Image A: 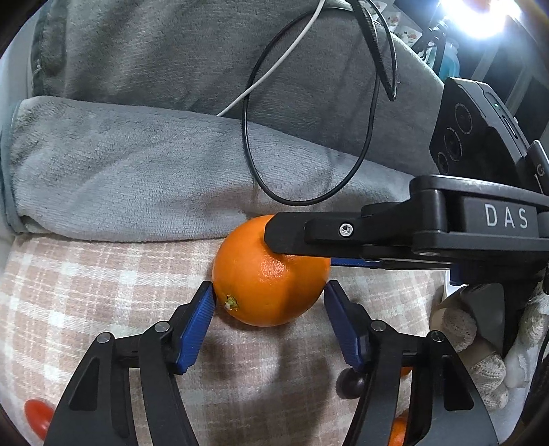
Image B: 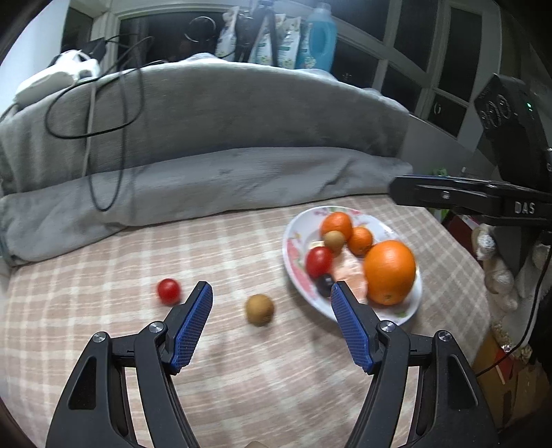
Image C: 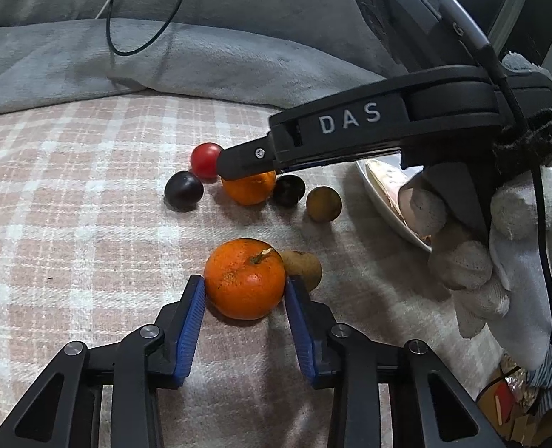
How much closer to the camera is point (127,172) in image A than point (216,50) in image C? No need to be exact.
9 cm.
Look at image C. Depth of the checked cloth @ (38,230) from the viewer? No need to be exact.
10 cm.
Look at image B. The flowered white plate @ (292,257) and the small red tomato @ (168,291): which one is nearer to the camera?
The small red tomato.
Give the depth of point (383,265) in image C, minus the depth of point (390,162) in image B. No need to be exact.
-22 cm.
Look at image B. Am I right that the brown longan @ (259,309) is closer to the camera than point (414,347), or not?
Nope.
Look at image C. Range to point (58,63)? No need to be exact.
14 cm.
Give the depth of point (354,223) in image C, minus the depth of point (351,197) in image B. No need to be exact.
-17 cm.
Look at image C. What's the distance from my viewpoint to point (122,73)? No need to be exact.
18 cm.
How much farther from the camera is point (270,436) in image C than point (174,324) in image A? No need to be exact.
2 cm.
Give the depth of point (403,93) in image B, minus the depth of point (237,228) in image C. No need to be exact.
107 cm.
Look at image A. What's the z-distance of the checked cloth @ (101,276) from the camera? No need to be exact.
11 cm.
